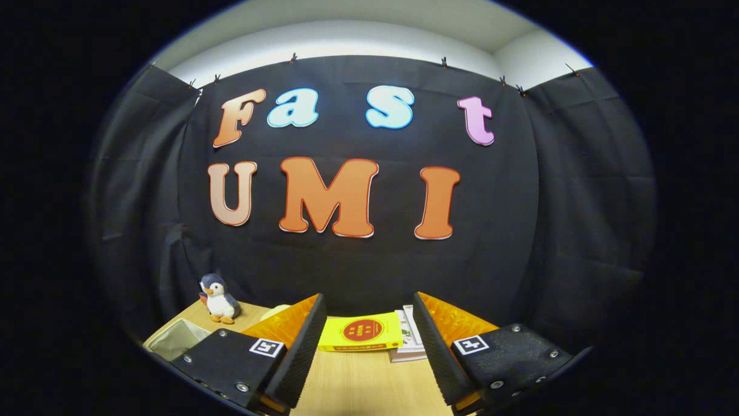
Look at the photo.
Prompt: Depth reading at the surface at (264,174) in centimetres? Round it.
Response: 73

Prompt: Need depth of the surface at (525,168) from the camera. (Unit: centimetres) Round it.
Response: 73

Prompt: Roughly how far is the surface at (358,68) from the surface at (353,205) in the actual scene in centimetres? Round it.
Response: 75

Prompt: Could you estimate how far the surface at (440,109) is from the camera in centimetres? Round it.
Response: 72

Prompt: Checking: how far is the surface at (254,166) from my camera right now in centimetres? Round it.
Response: 73

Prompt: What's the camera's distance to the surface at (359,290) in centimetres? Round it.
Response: 73

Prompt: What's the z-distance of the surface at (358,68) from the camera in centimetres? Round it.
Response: 72

